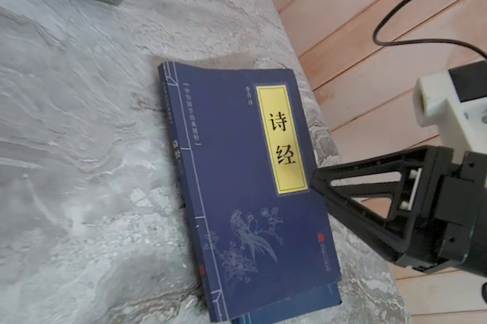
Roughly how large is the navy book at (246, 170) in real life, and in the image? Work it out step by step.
Real size ≈ 17.7 cm
Endpoints: (224, 70), (276, 302)
Size in pixels = √((276 - 224)² + (302 - 70)²) = 238 px
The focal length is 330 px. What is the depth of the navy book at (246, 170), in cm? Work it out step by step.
Distance = focal length × real size / size in pixels = 330 × 17.7 / 238 = 24.5 cm
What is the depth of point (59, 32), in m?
0.215
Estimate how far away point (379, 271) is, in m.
0.429
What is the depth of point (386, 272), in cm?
44.3
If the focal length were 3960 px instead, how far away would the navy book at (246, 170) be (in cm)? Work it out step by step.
Distance = focal length × real size / size in pixels = 3960 × 17.7 / 238 = 294.5 cm
